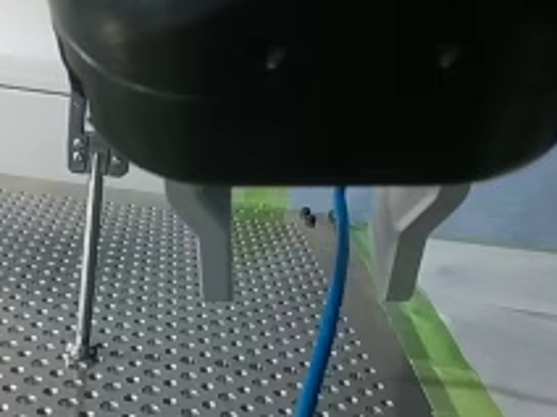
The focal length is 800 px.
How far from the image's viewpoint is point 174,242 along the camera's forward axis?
66.8 cm

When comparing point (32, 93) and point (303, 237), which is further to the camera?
point (32, 93)

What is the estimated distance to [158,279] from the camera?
1.888ft

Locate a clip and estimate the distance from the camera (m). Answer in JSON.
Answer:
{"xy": [88, 260], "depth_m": 0.425}

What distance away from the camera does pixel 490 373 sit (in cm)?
50.9

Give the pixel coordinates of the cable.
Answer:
[313, 363]

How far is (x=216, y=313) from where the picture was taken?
530 millimetres

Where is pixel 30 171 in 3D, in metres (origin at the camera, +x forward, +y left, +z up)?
(1.250, 0.392, 0.058)

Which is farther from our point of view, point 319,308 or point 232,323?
point 319,308

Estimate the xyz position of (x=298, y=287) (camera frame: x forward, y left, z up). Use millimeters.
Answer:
(606, -15, -60)

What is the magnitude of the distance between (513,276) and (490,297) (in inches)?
3.38

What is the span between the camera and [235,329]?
0.507 m

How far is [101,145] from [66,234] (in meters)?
0.256

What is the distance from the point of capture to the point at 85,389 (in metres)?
0.399

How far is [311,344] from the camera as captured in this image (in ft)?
1.642

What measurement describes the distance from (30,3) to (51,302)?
3.539 ft

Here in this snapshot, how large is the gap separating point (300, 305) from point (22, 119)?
2.646 ft

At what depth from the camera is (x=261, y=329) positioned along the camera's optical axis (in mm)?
513

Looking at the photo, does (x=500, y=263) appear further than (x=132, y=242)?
Yes
